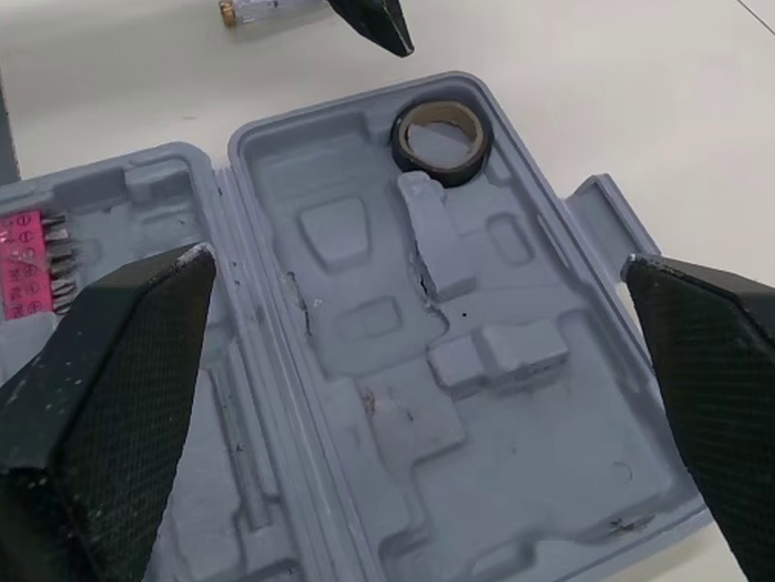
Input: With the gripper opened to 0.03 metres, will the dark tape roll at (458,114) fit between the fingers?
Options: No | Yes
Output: No
